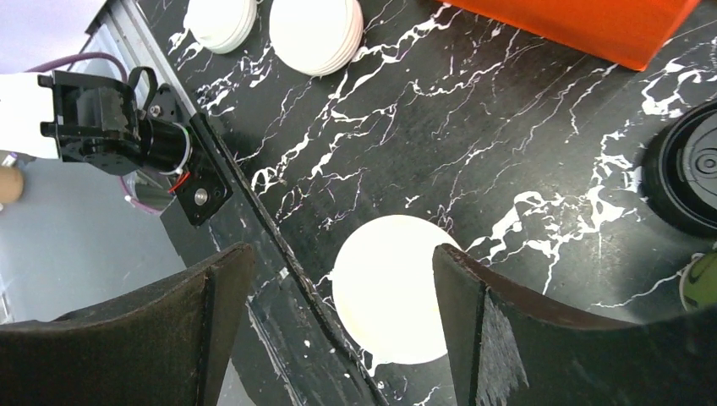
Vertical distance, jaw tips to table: 190 millimeters
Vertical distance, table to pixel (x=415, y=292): 112 millimeters
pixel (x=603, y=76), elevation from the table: 0 millimeters
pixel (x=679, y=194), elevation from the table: 29 millimeters
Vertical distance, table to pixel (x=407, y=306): 112 millimeters
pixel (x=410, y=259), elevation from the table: 112 millimeters
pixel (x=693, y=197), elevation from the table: 36 millimeters
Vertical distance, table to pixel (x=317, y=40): 35 millimeters
